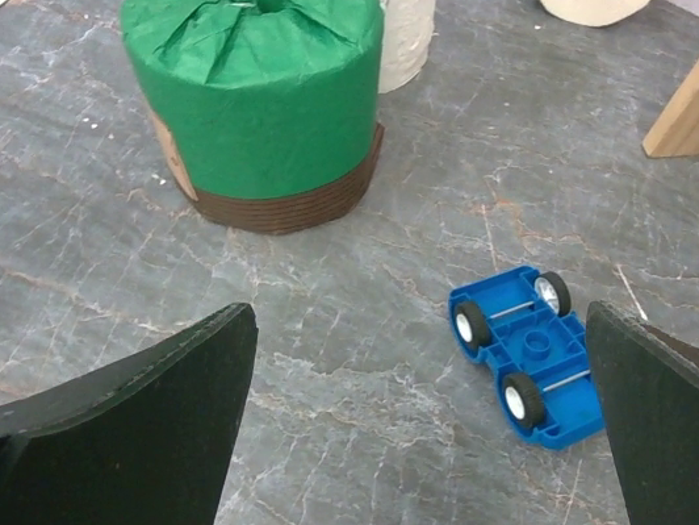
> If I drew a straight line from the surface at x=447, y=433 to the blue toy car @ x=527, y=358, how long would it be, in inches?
2.1 in
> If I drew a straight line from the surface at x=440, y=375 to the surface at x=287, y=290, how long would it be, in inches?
3.7 in
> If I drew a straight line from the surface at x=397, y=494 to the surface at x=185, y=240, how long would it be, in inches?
6.8 in
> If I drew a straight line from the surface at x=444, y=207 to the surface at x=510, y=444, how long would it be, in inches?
5.6 in
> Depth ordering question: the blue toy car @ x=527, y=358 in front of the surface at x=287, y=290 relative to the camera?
yes
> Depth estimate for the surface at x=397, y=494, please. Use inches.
10.2 in
